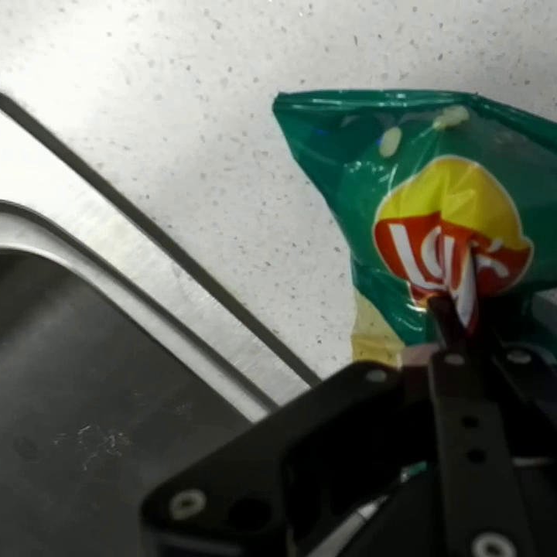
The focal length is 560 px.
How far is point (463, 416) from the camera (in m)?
0.10
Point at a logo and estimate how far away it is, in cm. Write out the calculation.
Location: (452, 244)
Edge pixels: (407, 180), (498, 293)
Apparent size = sqrt((498 - 407)**2 + (293 - 180)**2) = 145 px
Physical size ~ 3.8 cm
Distance from the camera = focal length * physical size / apparent size = 560 * 3.8 / 145 = 14.7 cm
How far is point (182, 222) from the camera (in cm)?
28.2
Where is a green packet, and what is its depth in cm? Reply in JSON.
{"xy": [490, 203], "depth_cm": 13.8}
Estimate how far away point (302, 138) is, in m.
0.16
